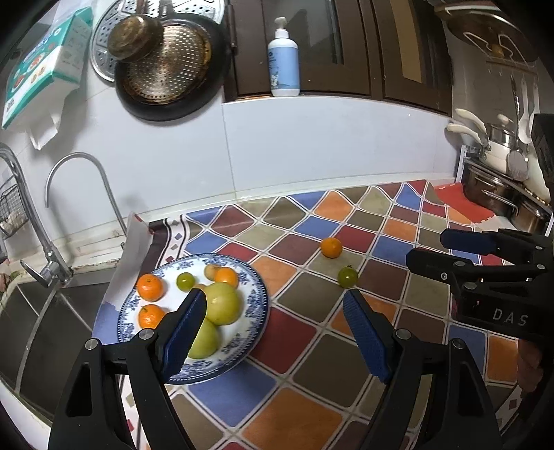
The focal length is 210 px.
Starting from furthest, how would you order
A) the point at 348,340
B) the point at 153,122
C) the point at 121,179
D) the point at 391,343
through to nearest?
the point at 121,179
the point at 153,122
the point at 348,340
the point at 391,343

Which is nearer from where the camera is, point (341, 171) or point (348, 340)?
point (348, 340)

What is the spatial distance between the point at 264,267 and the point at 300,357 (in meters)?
0.154

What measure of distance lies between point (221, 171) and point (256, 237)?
6.02 inches

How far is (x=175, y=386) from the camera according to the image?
16.7 cm

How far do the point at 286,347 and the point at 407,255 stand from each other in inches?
6.14

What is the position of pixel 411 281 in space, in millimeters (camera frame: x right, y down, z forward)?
(203, 68, 263)

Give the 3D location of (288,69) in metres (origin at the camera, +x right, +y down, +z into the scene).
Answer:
(0.029, -0.324, 0.323)

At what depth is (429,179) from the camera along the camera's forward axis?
1.659 feet

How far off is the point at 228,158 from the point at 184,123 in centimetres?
11.5

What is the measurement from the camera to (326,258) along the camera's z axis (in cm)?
32.9

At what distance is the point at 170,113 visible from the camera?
0.305 meters

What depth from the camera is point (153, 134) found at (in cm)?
33.2

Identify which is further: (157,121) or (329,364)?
(157,121)

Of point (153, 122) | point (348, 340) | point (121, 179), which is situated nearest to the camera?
point (348, 340)

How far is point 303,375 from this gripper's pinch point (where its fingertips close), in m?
0.120

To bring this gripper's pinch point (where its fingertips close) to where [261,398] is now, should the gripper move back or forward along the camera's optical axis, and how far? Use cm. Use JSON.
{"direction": "forward", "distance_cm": 3.0}

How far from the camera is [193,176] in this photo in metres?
0.400

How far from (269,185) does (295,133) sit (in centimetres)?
12.4

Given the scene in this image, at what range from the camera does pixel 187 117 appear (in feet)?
1.094

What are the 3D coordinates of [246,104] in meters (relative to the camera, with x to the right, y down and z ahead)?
(-0.053, -0.247, 0.344)

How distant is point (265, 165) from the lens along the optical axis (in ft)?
1.377

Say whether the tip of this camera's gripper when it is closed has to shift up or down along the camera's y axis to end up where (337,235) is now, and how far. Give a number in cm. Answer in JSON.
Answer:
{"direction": "up", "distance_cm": 3.4}

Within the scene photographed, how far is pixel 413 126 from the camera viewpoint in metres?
0.420

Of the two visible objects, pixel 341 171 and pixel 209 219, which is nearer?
pixel 209 219

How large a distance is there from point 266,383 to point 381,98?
2.117ft

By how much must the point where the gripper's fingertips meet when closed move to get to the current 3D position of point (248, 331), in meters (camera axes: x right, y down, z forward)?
(-0.028, 0.072, 0.088)
